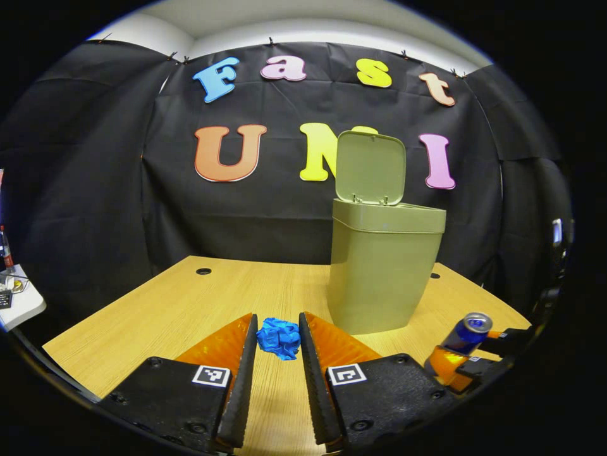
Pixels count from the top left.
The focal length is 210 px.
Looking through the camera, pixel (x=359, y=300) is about 30.6 cm away.
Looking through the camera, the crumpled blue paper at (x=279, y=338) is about 11.0 cm away.
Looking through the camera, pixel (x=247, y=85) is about 67.2 cm away.
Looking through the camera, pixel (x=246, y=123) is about 69.8 cm away.
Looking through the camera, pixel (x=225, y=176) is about 70.7 cm away.
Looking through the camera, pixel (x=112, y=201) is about 48.8 cm away.
